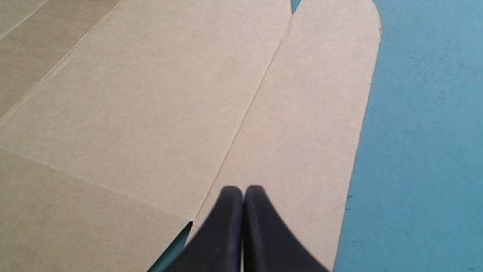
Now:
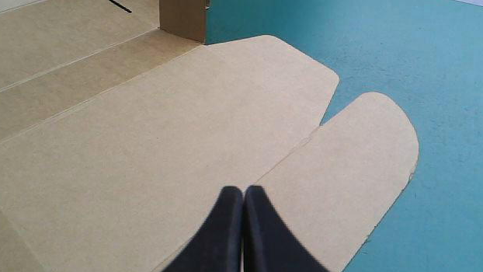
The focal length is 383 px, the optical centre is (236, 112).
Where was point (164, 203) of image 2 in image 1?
[129, 181]
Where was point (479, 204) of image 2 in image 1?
[462, 143]
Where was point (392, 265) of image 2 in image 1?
[374, 219]
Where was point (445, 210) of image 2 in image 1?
[427, 153]
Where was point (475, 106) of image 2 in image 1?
[457, 35]
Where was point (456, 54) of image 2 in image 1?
out of view
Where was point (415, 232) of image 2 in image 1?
[396, 181]
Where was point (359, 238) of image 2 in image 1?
[339, 195]
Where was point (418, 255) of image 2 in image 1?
[400, 205]
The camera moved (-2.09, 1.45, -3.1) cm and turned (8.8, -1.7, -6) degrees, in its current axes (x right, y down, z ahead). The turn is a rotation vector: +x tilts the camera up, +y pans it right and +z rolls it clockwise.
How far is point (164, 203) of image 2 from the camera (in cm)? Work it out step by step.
Same point in image 1: (129, 181)
Lens distortion: small
Corrected for the turn = (129, 181) rotated by (-8.8, 1.7, 6) degrees = (127, 231)
Shift in x = 127 − 164 = -37 px
Pixels from centre = 127 − 236 = -109 px
Depth = (focal length × move right − pixels from centre × move ahead) ÷ shift = (383 × (-2.09) − (-109) × (-3.1)) ÷ (-37) = (-800.47 − 337.9) ÷ (-37) = -1138.37 ÷ (-37) = 30.8 cm
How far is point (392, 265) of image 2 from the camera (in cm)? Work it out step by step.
Same point in image 1: (374, 219)
Lens distortion: small
Corrected for the turn = (374, 219) rotated by (-8.8, 1.7, 6) degrees = (380, 303)
Shift in y = 303 − 265 = 38 px
Pixels from centre = 303 − 112 = 191 px
Depth = (focal length × move down − pixels from centre × move ahead) ÷ shift = (383 × 1.45 − 191 × (-3.1)) ÷ 38 = (555.35 − (-592.1)) ÷ 38 = 1147.45 ÷ 38 = 30.2 cm
